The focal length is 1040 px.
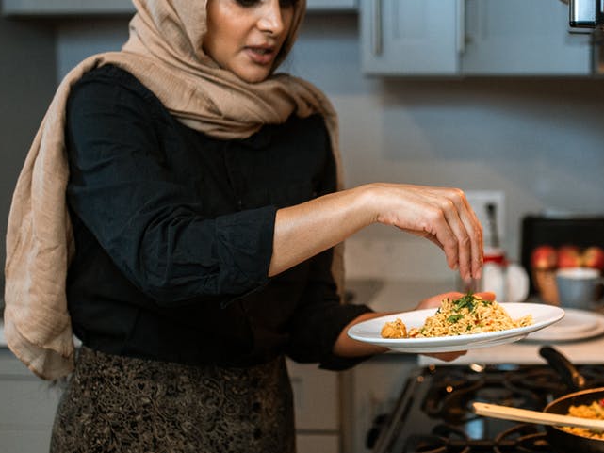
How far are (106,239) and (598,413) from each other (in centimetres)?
68

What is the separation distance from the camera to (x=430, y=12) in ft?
8.03

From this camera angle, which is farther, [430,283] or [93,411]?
[430,283]

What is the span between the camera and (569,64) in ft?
7.85

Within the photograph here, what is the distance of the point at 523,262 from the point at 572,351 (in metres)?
0.70

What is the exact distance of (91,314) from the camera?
1559 mm

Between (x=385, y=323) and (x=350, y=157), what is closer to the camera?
(x=385, y=323)

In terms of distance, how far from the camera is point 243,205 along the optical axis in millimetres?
1598

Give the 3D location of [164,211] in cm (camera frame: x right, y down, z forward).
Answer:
(-16, -2, 125)

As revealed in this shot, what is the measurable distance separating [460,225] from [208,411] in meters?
0.58

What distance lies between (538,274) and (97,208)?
5.17ft

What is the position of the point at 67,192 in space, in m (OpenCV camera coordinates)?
(-0.33, -0.05, 1.51)

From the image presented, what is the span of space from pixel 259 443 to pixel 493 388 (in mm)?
436

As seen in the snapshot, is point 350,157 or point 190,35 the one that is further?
point 350,157

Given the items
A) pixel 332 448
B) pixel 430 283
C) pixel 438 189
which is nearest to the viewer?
pixel 438 189

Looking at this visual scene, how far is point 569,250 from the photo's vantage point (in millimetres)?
2636

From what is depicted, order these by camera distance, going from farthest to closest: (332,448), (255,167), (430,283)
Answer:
(430,283)
(332,448)
(255,167)

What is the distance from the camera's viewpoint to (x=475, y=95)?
2862 mm

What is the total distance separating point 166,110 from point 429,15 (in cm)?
108

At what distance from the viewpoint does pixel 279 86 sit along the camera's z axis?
5.39 ft

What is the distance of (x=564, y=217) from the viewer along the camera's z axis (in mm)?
2710

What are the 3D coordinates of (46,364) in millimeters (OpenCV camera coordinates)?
(-393, 215, 1650)

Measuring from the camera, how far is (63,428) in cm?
157
